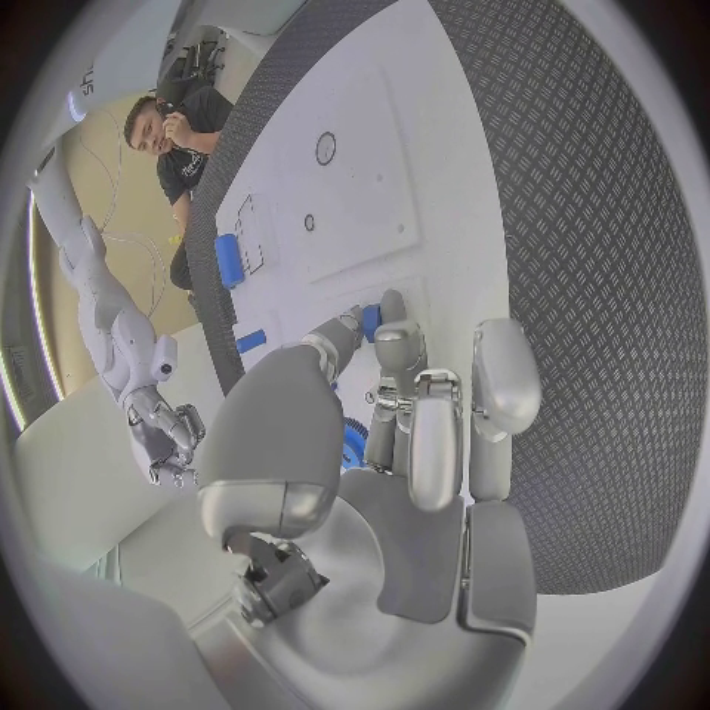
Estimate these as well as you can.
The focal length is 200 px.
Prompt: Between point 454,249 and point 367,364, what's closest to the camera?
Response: Point 454,249

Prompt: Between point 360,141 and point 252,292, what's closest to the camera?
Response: Point 360,141

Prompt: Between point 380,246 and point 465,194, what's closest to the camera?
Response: Point 465,194

